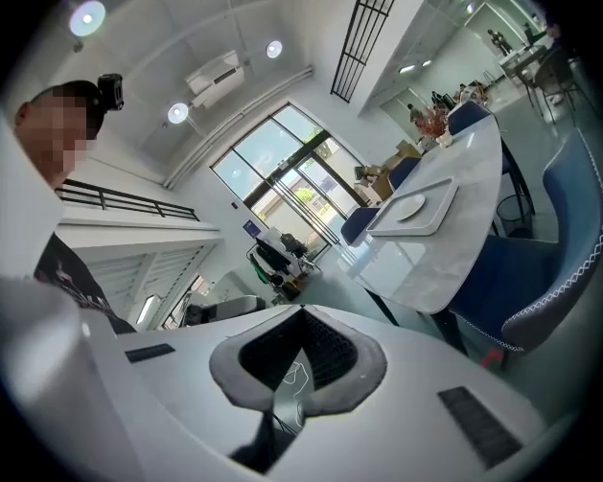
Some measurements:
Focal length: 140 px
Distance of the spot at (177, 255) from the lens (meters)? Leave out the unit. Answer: 2.9
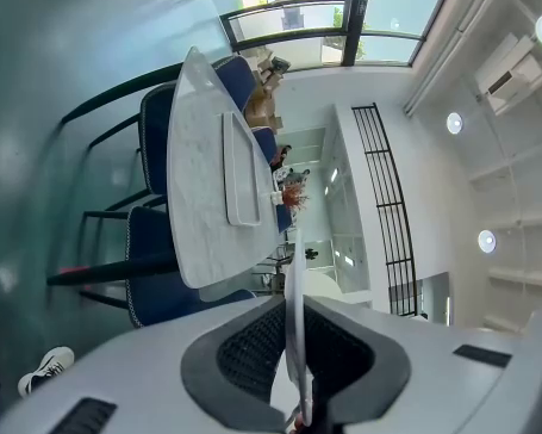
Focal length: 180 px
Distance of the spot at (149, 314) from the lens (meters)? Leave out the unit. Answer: 0.5
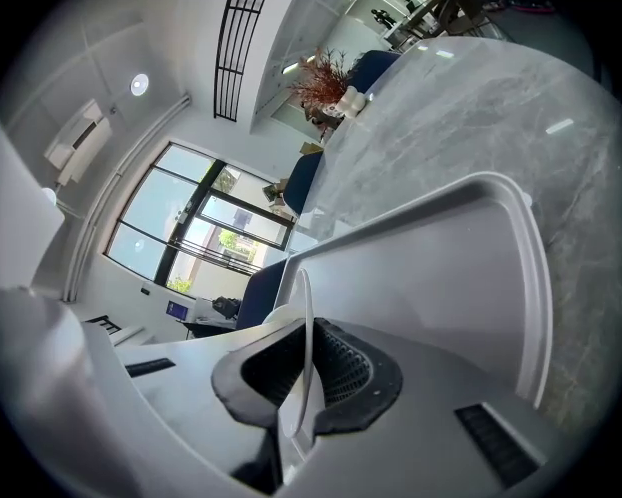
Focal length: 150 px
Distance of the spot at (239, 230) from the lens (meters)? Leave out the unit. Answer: 3.6
